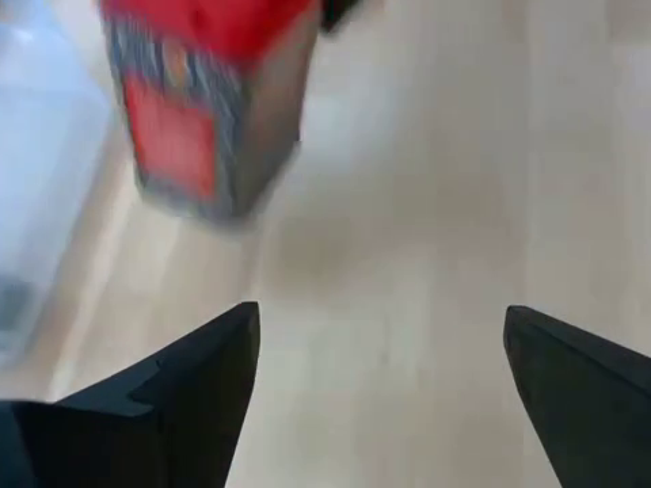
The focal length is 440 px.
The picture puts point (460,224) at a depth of 23 cm.
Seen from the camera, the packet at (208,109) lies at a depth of 11 cm.
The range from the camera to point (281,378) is 22 cm.
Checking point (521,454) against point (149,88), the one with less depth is point (149,88).
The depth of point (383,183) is 24 cm.
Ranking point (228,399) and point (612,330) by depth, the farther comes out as point (612,330).
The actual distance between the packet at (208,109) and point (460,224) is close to 16 cm.
